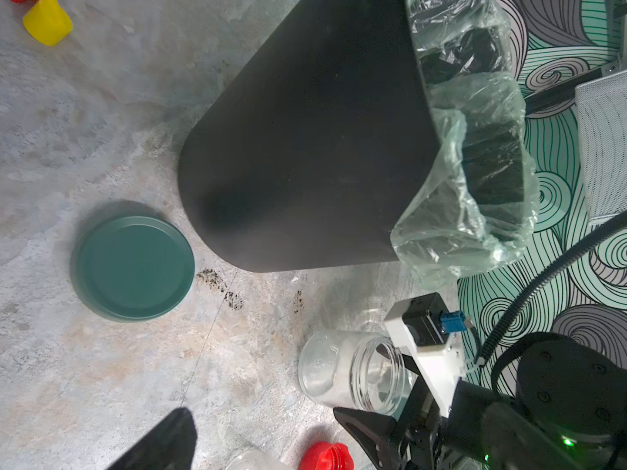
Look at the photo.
how far away is the surface at (288,197) from the camera in this shot
19.0 cm from the camera.
Please report the distance between the lens and the surface at (292,447).
Approximately 33.1 cm.
What distance is the surface at (196,322) from the camera at?
It's 28.8 cm away.
The surface at (28,262) nearer to the lens than the surface at (143,171)? Write 1 for yes and 0 for no.
1
